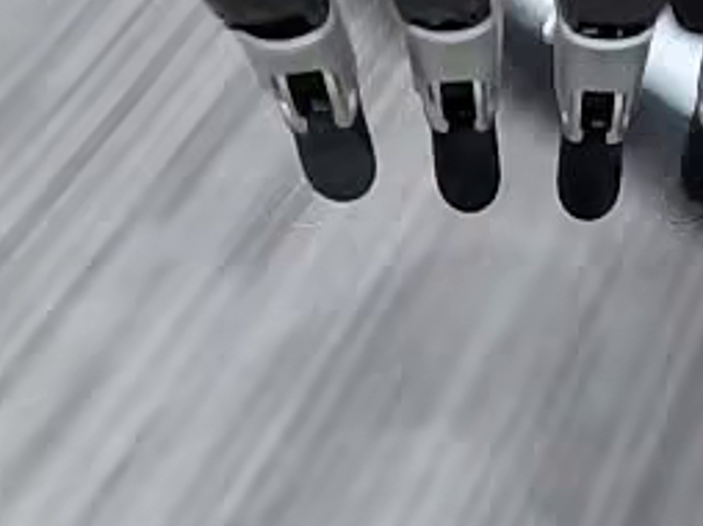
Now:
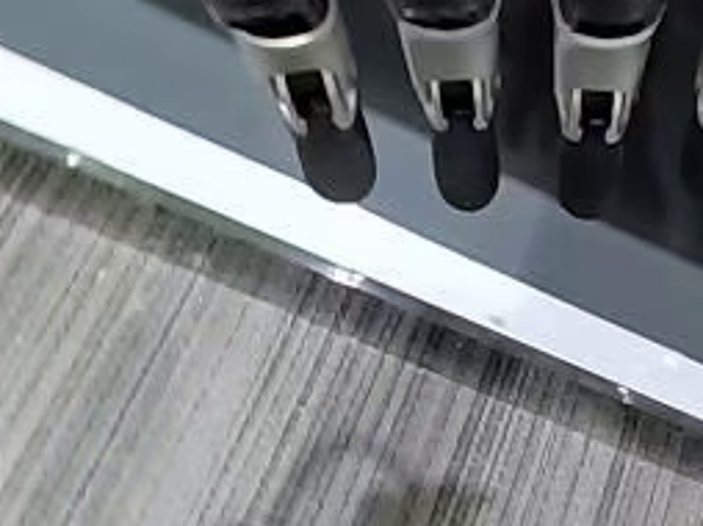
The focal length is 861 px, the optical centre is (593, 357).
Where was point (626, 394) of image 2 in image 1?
out of view
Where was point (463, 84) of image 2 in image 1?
on the gripper
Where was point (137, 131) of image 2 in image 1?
out of view
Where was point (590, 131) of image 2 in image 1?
on the gripper
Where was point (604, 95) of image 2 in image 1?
on the gripper
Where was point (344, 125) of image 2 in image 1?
on the gripper
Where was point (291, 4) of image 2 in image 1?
on the gripper
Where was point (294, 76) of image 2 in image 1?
on the gripper
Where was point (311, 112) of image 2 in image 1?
on the gripper
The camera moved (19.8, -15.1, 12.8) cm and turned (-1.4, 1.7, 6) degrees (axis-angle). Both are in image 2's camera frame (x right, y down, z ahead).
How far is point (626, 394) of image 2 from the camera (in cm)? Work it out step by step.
In image 1: out of view, so can't triangulate
Depth by eye ≈ 55.9 cm
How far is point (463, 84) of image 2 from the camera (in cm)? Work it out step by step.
In image 1: it moves with the camera, so can't triangulate
Depth by eye ≈ 17.1 cm
